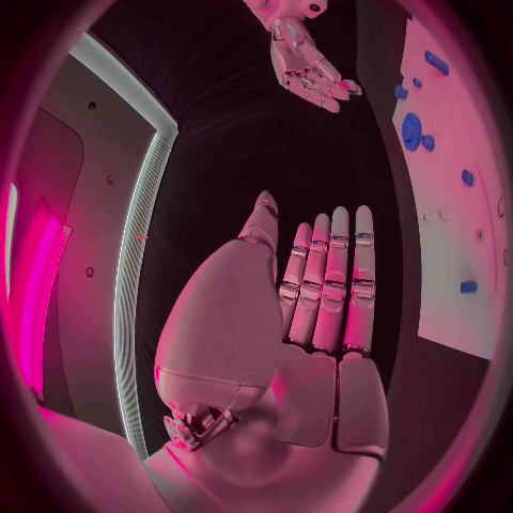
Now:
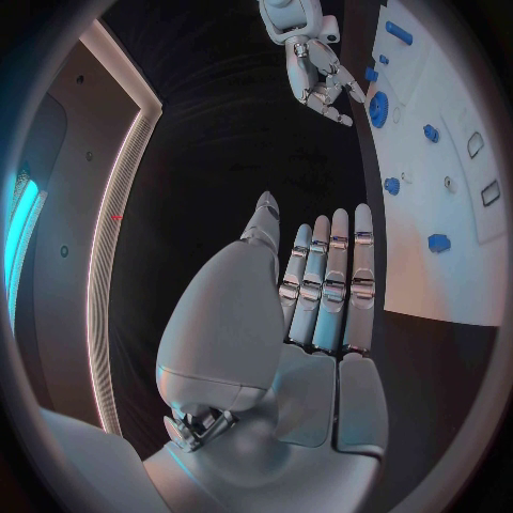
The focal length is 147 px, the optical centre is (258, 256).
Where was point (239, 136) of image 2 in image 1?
[260, 151]
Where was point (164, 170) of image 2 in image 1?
[185, 190]
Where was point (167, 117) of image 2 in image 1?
[183, 136]
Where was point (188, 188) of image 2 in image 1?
[212, 208]
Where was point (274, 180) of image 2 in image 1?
[299, 195]
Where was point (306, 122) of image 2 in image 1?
[326, 132]
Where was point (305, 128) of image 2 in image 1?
[325, 138]
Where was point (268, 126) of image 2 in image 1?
[288, 139]
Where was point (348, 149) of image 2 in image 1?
[371, 156]
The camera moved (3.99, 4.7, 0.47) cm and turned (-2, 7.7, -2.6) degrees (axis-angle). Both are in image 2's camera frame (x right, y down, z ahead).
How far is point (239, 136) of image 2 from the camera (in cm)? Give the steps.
In image 1: (260, 151)
Lens distortion: too large to triangulate
Depth ≈ 73.4 cm
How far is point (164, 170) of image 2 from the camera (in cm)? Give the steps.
In image 1: (185, 190)
Lens distortion: too large to triangulate
Depth ≈ 84.0 cm
